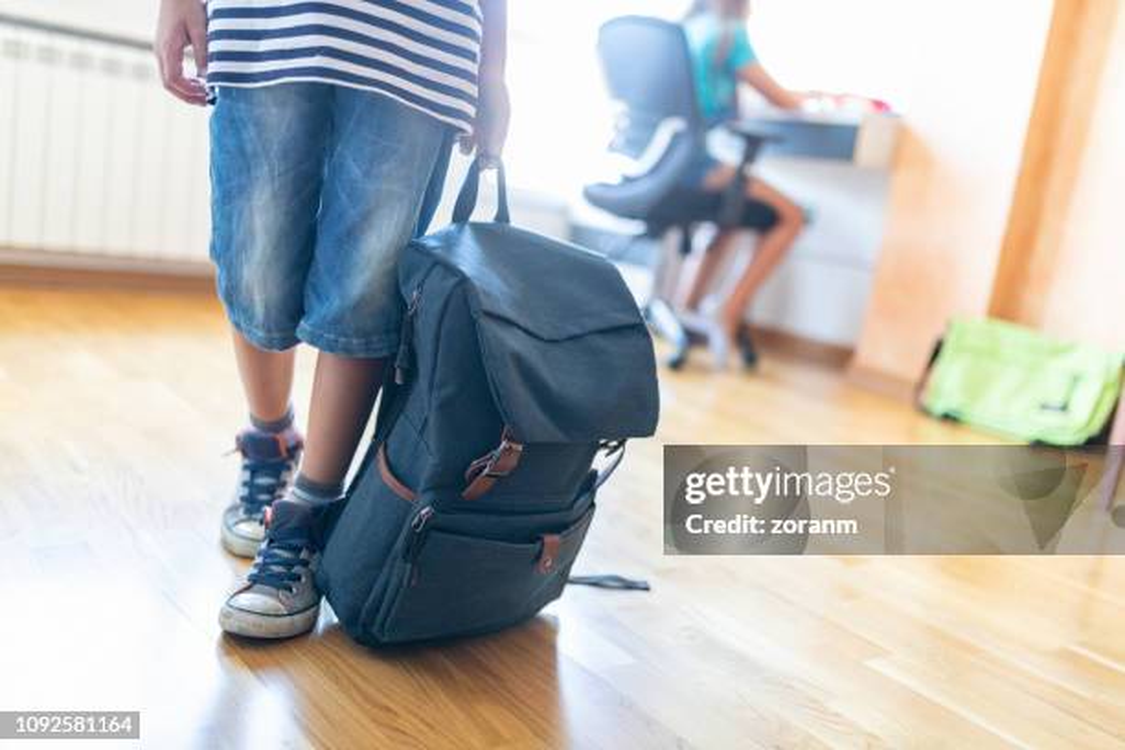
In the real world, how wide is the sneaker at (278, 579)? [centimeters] Roughly 7.3 centimeters
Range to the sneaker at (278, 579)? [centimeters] Roughly 162.8 centimeters
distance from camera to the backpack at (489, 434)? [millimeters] Roughly 1555 millimeters
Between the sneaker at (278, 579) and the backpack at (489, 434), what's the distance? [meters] Roughly 0.272 meters
